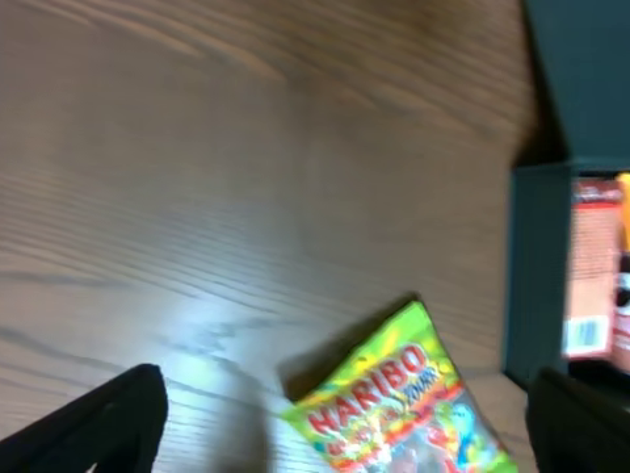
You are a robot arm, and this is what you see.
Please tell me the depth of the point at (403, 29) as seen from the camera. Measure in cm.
~33.3 centimetres
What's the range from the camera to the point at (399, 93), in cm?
~33.8 centimetres
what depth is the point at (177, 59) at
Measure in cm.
~32.3 centimetres
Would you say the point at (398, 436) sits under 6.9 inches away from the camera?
nope
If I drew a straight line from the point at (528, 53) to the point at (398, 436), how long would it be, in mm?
~337 millimetres
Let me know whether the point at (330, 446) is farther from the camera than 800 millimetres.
nope
